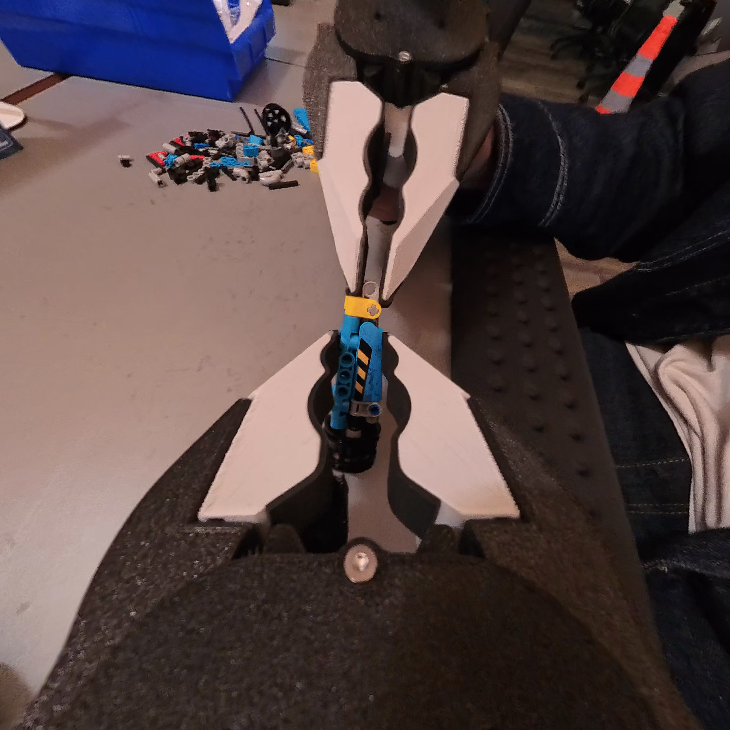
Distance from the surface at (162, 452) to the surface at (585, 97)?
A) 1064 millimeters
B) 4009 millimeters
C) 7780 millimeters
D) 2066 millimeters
B
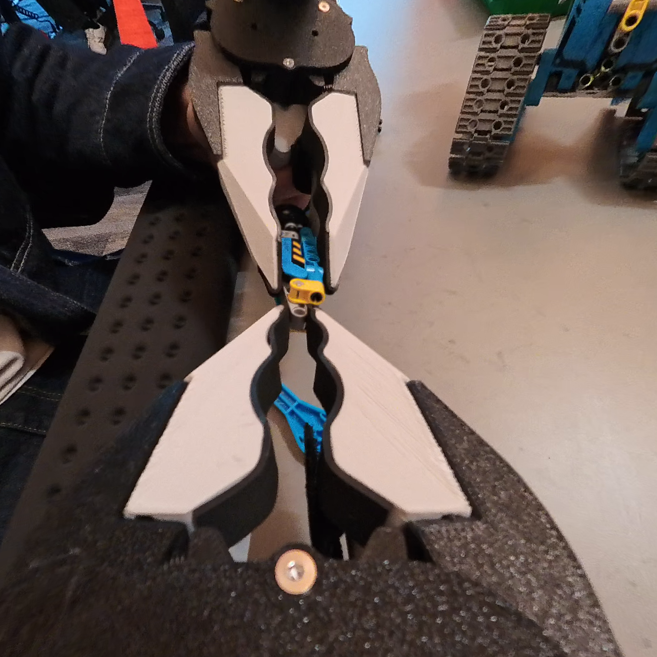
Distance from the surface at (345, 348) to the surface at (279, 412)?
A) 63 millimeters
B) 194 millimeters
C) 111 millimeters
C
